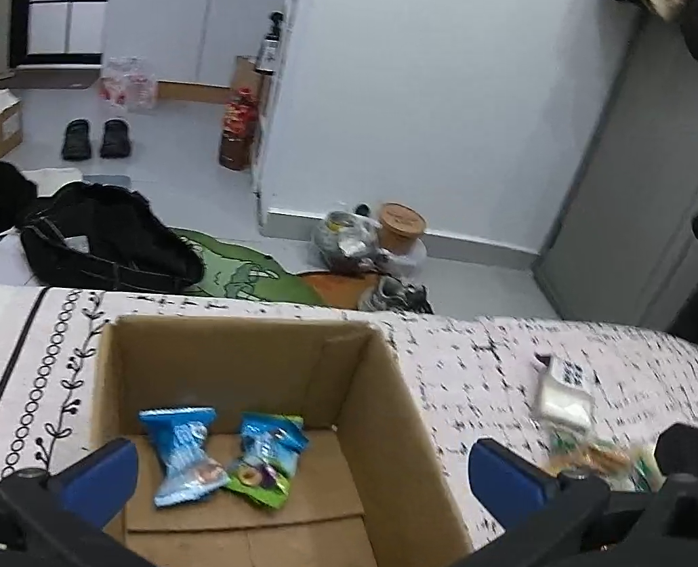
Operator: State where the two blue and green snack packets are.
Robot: The two packets are lying inside the open cardboard box on the table.
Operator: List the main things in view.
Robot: Cardboard box, snack packets, patterned tablecloth, black shoes, bottles, black bag-like item, green mat, gripper jaws
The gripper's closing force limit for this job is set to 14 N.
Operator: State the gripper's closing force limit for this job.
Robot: The closing force limit is 14 N.
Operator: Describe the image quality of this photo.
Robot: The photo is evenly lit but somewhat soft and blurry, with little fine detail.
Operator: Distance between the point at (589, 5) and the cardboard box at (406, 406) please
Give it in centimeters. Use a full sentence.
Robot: The distance of the point at (589, 5) from the cardboard box at (406, 406) is about 142 cm.
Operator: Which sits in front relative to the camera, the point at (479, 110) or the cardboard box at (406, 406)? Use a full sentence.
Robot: Looking at the point at (479, 110) and the cardboard box at (406, 406), the camera sits closer to the cardboard box at (406, 406).
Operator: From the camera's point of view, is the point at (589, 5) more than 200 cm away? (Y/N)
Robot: N
